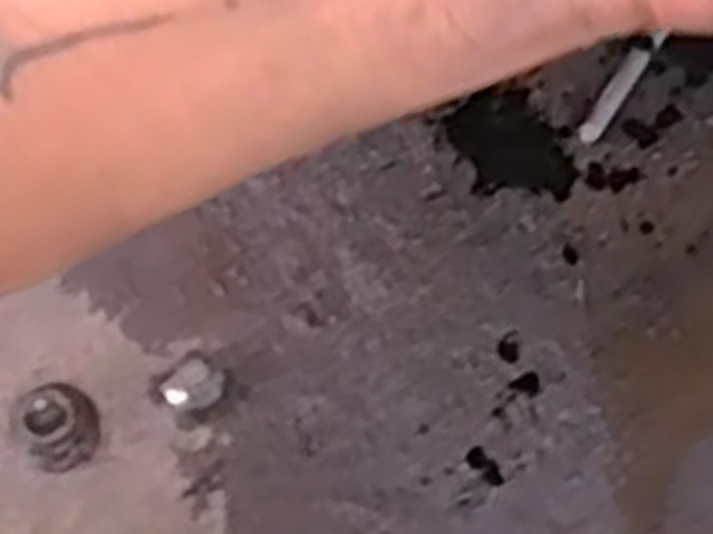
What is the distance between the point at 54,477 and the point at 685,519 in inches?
11.27

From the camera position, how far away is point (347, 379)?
691 mm

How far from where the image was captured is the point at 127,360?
2.284 feet

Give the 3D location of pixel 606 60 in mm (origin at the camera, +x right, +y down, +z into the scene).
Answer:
(127, -105, 756)

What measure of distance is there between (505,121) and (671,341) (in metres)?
0.138

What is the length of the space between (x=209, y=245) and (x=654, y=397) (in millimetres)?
224

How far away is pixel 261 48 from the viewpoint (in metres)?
0.191

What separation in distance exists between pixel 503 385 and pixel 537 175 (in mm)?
112

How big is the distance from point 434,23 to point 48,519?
524mm

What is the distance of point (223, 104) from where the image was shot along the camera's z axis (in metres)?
0.200

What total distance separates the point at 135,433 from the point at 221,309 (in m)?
0.074

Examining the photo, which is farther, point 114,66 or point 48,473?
point 48,473

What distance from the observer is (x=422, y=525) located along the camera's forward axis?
0.665 meters

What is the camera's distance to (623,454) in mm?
676

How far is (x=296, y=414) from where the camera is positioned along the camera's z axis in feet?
2.246

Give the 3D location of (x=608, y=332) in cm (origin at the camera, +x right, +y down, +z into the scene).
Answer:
(11.9, 3.1, 69.9)

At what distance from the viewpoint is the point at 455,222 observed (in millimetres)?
722

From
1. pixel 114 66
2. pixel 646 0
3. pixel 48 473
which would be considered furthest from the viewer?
pixel 48 473

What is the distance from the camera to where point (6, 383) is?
0.690 metres

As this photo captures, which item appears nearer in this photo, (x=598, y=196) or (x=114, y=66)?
(x=114, y=66)

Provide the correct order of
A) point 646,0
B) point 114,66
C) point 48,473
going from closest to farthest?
point 646,0 → point 114,66 → point 48,473

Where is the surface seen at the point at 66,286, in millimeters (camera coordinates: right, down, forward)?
(-139, 9, 706)

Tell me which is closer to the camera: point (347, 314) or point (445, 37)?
point (445, 37)
